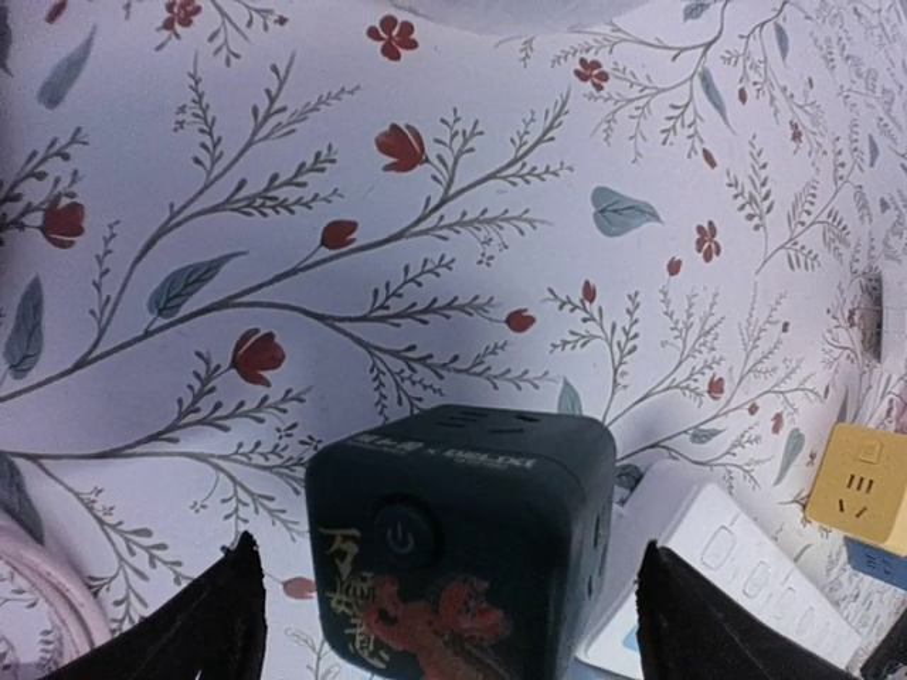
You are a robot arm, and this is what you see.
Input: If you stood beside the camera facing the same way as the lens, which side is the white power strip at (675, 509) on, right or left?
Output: right
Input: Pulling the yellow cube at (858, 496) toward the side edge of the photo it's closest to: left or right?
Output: right
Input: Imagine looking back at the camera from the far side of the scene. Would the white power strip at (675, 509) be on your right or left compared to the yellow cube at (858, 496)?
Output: right
